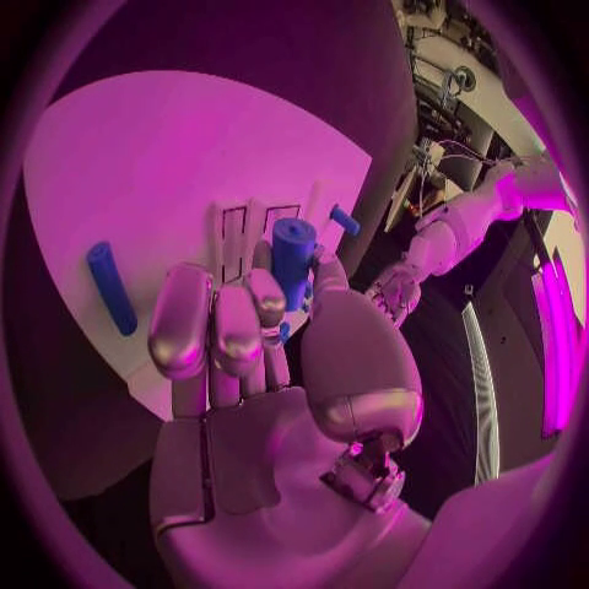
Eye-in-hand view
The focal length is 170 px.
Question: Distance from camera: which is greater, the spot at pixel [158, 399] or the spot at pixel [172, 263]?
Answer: the spot at pixel [158, 399]

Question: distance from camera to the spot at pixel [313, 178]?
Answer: 16.8cm

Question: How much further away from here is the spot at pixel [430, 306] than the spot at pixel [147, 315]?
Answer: 138.5cm

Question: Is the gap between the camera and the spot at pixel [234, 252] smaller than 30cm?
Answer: yep

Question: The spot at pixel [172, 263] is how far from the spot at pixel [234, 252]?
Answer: 5.0cm

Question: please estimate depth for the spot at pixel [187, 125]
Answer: 6.3cm

